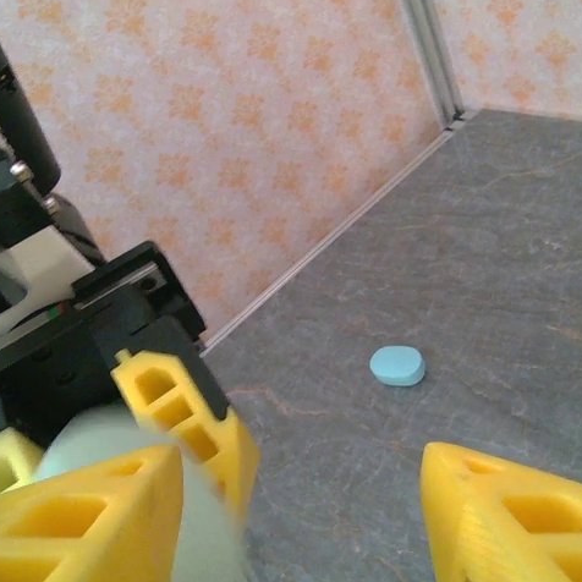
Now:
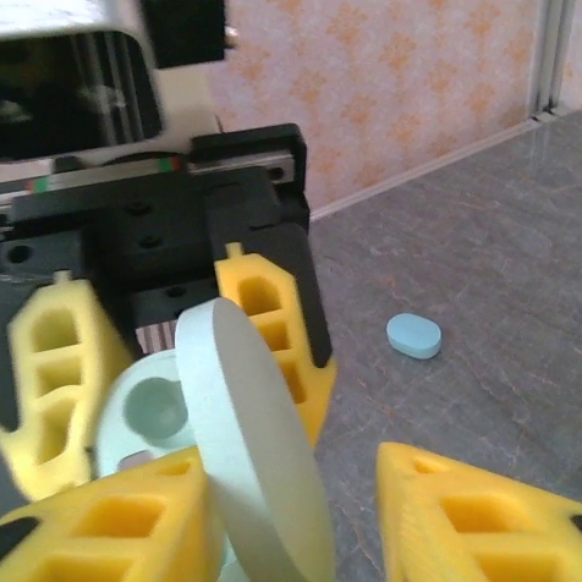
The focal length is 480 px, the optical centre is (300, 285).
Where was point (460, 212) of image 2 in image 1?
[407, 235]
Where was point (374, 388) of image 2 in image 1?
[377, 428]
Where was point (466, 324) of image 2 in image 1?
[443, 338]
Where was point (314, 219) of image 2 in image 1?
[280, 287]
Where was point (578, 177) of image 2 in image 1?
[501, 168]
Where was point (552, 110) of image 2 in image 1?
[461, 117]
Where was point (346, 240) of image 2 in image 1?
[314, 296]
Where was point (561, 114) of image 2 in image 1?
[469, 117]
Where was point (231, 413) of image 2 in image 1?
moved
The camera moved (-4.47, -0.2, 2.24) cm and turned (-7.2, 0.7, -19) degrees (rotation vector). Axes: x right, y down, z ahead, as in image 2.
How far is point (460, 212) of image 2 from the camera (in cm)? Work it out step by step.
Same point in image 1: (407, 235)
Lens distortion: small
Without the rotation = (407, 235) rotated by (7.2, -0.7, 19) degrees = (423, 212)
Disparity in x = 423 - 460 = -37 px
Pixels from centre = 423 - 300 = 123 px
Depth = (focal length * move right - pixels from centre * move ahead) / disparity = (480 * (-4.47) - 123 * 2.24) / (-37) = (-2145.6 - 275.52) / (-37) = -2421.12 / (-37) = 65.4 cm
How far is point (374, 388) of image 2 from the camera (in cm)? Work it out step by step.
Same point in image 1: (377, 428)
Lens distortion: small
Without the rotation = (377, 428) rotated by (7.2, -0.7, 19) degrees = (329, 381)
Disparity in x = 329 - 374 = -45 px
Pixels from centre = 329 - 300 = 29 px
Depth = (focal length * move right - pixels from centre * move ahead) / disparity = (480 * (-4.47) - 29 * 2.24) / (-45) = (-2145.6 - 64.96) / (-45) = -2210.56 / (-45) = 49.1 cm
